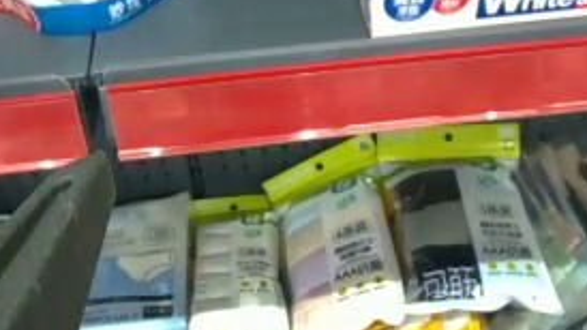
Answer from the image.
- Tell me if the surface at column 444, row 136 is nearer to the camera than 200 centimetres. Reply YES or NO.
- YES
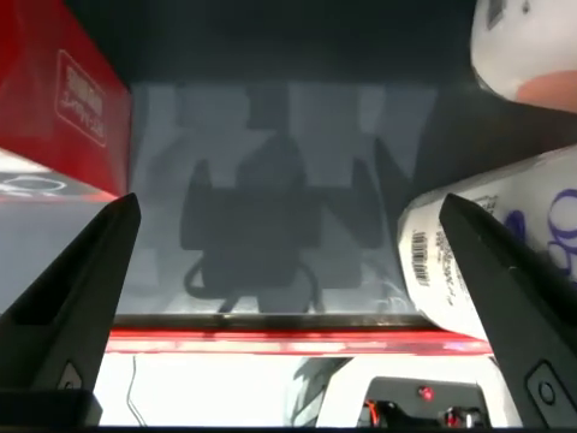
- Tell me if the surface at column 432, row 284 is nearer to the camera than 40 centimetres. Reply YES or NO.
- YES
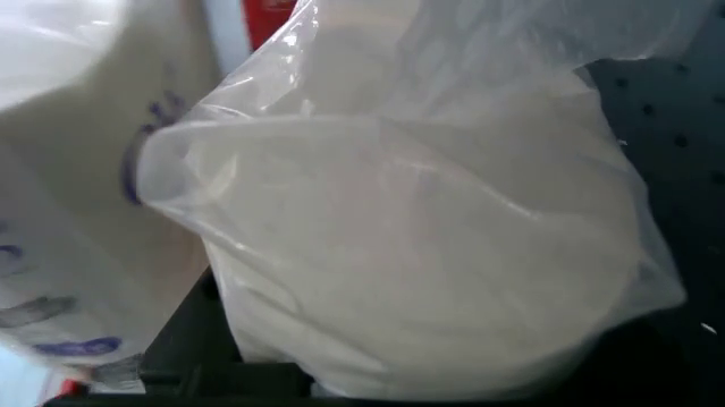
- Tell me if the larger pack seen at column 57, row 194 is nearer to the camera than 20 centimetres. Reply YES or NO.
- YES
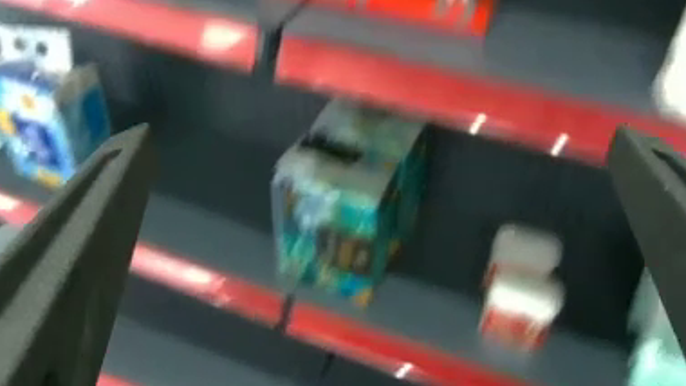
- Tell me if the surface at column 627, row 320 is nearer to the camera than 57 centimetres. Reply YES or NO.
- NO
